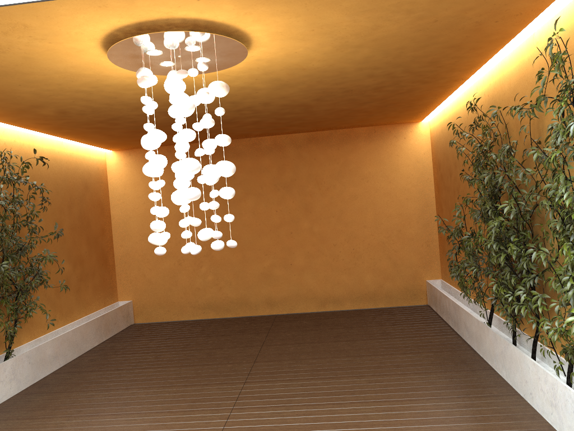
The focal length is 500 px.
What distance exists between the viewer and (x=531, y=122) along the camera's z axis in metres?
4.18

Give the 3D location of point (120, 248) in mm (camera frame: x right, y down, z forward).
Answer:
(-2875, 567, 8600)

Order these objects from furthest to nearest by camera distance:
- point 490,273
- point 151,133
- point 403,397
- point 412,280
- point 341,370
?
point 412,280 → point 341,370 → point 490,273 → point 403,397 → point 151,133

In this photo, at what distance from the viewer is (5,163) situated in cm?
587

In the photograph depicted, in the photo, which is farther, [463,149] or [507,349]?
[463,149]

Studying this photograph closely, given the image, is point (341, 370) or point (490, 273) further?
point (341, 370)

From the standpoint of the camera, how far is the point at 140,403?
4759 millimetres

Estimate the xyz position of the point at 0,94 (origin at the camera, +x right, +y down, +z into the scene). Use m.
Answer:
(-2.59, -1.10, 4.49)

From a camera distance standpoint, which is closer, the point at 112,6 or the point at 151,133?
the point at 112,6

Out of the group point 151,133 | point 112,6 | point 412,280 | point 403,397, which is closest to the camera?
point 112,6

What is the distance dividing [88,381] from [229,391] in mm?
1800

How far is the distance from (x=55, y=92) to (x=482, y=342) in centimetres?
492

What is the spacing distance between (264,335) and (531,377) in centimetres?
380

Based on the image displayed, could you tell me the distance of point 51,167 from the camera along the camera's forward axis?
6.85 metres

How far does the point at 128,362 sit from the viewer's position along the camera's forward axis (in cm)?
621

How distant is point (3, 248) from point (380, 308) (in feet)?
17.9

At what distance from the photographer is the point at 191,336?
7.29 metres

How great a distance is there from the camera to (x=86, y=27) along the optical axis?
3.15 metres

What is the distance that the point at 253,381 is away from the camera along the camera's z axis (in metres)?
5.11

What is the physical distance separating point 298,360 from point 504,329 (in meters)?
2.25

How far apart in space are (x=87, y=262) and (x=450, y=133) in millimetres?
5691

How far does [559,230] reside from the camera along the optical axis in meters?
3.82

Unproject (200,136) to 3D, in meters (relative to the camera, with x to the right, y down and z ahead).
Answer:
(-1.35, -1.24, 7.76)
